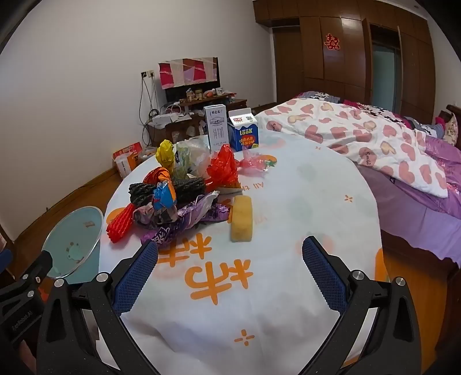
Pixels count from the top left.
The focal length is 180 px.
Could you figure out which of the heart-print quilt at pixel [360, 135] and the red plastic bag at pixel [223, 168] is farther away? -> That's the heart-print quilt.
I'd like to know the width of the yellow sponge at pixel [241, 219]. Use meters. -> About 0.028 meters, judging by the image.
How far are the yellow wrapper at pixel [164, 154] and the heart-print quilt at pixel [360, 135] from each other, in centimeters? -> 91.4 centimeters
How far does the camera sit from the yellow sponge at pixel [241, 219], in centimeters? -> About 24.2 centimeters.
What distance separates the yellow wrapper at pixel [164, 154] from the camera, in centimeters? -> Estimated at 27.0 centimeters.
